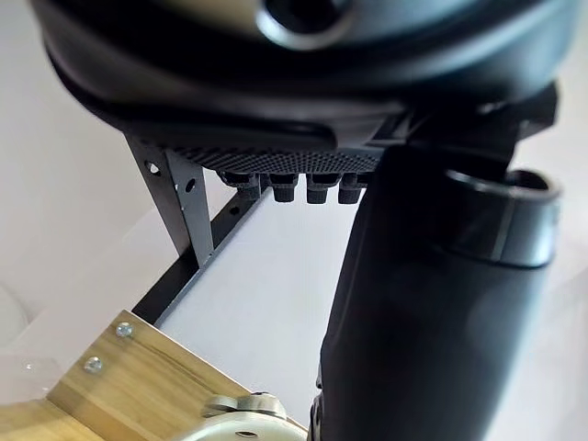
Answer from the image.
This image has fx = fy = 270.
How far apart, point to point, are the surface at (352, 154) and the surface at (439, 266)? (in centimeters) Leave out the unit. 3.0
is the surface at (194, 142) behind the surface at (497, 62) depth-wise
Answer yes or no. yes
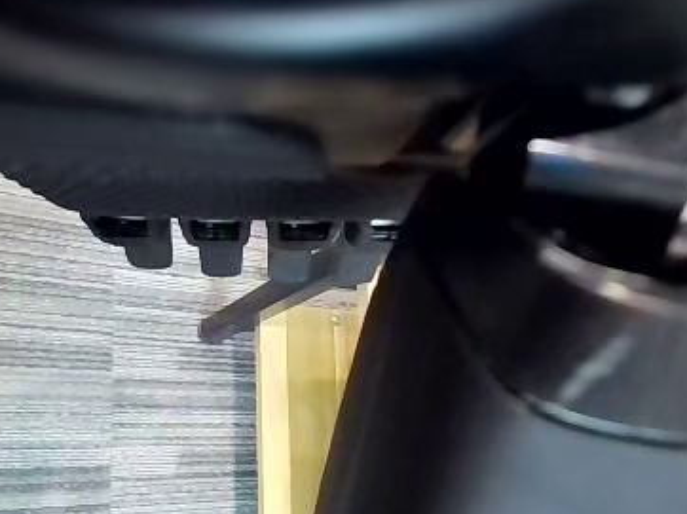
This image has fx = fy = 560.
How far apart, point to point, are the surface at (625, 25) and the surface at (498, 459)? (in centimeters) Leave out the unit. 2.9
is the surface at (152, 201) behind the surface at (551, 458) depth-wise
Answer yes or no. yes
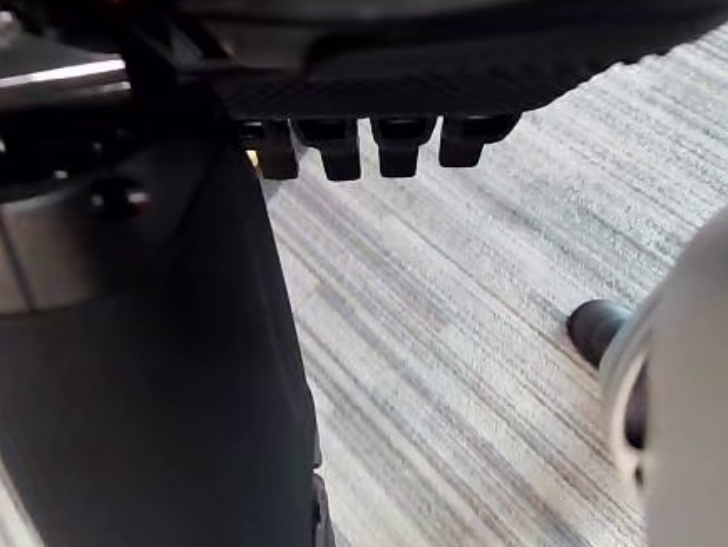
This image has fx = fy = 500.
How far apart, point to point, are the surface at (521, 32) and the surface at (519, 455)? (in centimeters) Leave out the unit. 57.4
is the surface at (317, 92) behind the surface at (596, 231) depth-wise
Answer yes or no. no
